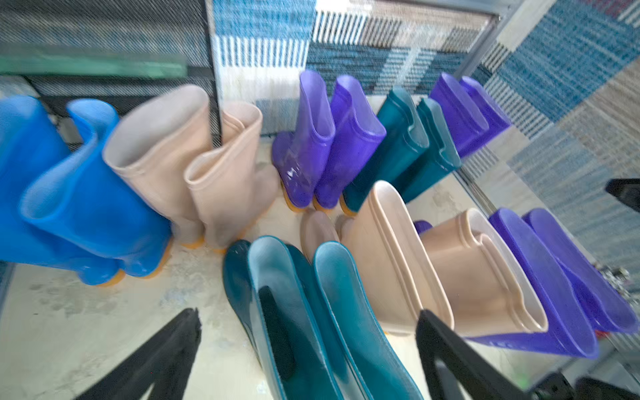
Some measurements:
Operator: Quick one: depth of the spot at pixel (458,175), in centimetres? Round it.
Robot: 83 cm
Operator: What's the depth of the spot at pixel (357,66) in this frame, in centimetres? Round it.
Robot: 63 cm
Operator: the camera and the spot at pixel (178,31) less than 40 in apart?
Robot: yes
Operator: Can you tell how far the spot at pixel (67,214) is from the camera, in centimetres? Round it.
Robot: 21 cm
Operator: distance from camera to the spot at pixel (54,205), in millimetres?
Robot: 207 mm
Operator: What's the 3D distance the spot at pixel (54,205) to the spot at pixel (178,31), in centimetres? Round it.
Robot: 37 cm
